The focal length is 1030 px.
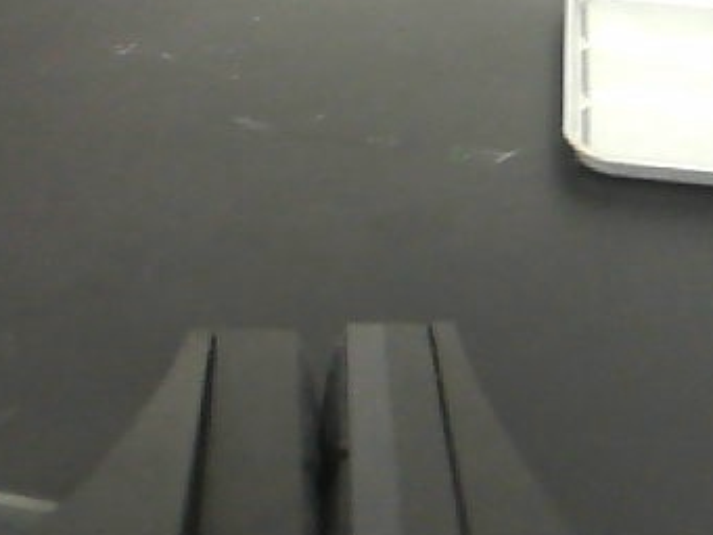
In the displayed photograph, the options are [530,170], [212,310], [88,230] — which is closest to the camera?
[212,310]

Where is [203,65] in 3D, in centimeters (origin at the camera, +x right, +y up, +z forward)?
(-6.3, 8.2, 41.3)

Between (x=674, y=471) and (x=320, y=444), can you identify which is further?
(x=674, y=471)

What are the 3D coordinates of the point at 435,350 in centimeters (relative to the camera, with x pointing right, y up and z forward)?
(0.8, -0.9, 11.1)

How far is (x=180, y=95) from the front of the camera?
1.302 ft

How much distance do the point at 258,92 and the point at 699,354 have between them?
0.620 feet

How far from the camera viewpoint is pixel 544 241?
13.25 inches

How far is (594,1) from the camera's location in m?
0.45

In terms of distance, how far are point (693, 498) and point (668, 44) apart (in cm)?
21.8

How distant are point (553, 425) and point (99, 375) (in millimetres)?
125

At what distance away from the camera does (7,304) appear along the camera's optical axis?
1.025 feet

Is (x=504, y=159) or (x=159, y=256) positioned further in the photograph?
(x=504, y=159)

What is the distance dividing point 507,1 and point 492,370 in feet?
0.71

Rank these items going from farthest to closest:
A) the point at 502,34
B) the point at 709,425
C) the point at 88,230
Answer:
the point at 502,34
the point at 88,230
the point at 709,425

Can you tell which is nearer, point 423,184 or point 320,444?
point 320,444

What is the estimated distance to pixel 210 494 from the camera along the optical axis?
0.09 metres

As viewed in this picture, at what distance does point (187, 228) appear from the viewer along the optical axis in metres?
0.34

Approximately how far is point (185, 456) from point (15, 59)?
360mm

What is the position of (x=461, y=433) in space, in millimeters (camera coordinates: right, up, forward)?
(9, -15, 97)

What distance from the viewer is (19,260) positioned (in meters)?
0.33

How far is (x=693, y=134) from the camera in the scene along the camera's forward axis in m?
0.38

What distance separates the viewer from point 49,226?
0.34 meters
